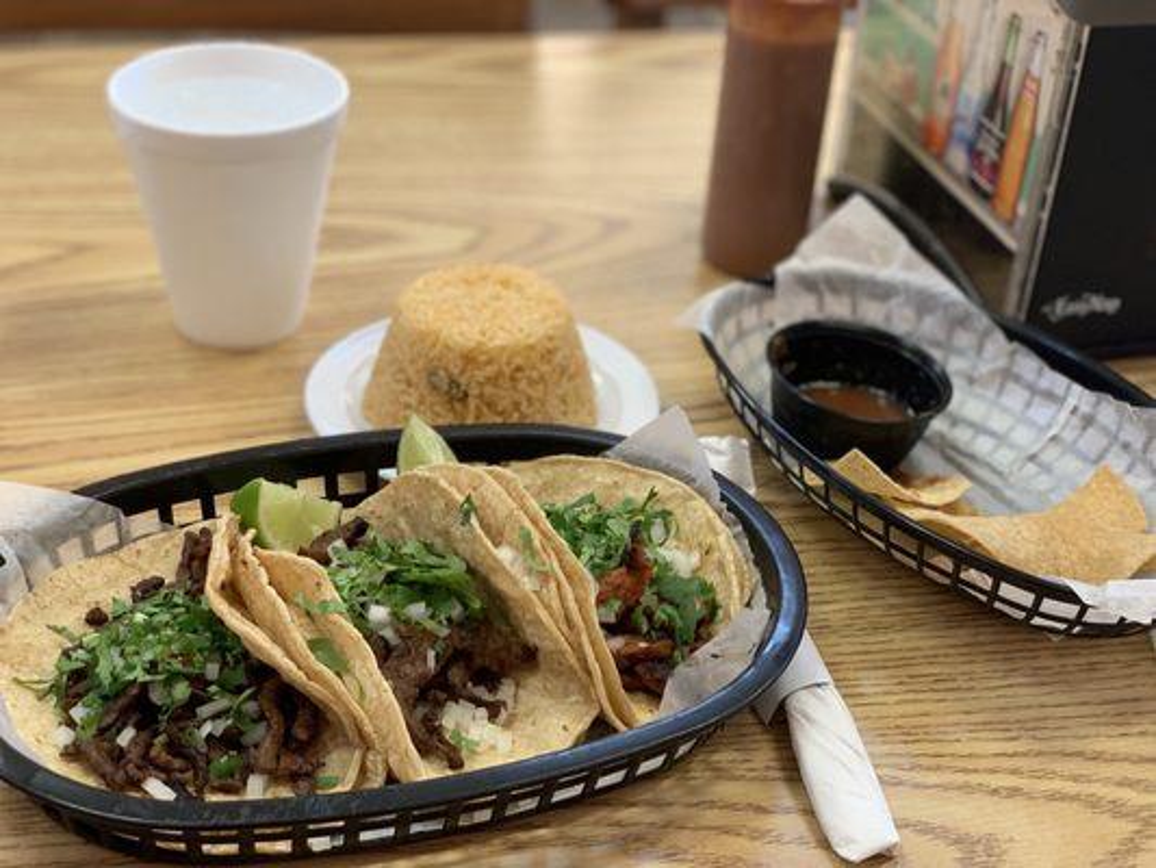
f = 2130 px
- the camera and the black oval plastic basket at [903, 530] more than 60 inches apart?
- no
- What depth would a depth sensor at the camera report for the white paper napkin at [818, 723]?
- ~26.1 inches
- How far apart are the black oval plastic basket at [903, 530] and the white paper liner in basket at [987, 380] in real space, point to point?
- ~5.1 inches
